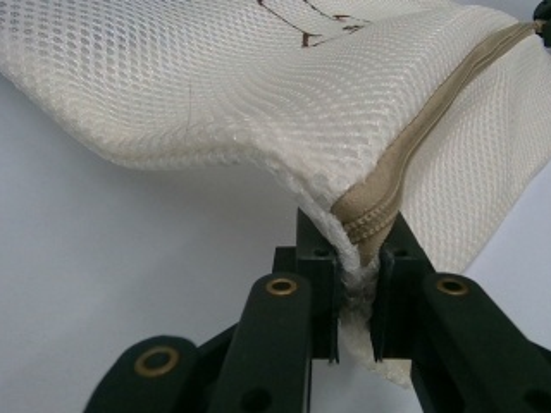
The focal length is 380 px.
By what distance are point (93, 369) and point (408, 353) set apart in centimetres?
13.3

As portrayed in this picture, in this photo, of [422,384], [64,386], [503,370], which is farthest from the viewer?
[64,386]

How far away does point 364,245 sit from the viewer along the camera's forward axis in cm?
8.5

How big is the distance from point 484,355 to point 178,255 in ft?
0.489

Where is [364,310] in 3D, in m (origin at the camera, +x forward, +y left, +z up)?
(0.089, -0.022, -0.025)

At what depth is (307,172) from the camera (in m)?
0.085

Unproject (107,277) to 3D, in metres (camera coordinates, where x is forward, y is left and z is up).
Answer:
(0.180, 0.077, -0.033)

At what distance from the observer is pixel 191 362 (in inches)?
2.28

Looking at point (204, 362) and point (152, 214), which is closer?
point (204, 362)

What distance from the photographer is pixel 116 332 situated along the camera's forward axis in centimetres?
16.4

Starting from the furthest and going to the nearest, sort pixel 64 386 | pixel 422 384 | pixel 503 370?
pixel 64 386, pixel 422 384, pixel 503 370

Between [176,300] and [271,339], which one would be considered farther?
[176,300]

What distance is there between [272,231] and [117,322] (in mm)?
78

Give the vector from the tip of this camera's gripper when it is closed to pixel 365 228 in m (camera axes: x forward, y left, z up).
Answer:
(-0.027, -0.002, 0.003)

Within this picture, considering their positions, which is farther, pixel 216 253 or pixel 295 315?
pixel 216 253

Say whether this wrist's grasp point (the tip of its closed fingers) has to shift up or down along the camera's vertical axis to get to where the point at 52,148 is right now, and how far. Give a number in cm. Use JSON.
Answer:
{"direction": "up", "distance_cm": 4.1}

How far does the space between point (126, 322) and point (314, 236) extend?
0.376ft

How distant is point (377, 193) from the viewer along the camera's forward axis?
3.48 inches

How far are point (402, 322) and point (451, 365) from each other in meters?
0.023

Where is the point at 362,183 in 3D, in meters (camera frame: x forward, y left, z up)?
(0.087, -0.021, 0.005)

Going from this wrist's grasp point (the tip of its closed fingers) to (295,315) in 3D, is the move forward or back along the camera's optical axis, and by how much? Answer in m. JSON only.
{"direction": "back", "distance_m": 0.049}

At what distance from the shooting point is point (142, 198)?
203 millimetres

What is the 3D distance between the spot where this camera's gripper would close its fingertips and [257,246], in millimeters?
69

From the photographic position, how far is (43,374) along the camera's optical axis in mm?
160

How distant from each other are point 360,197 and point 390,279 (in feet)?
0.067

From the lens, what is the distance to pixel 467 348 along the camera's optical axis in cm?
5.3

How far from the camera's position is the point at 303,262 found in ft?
0.259
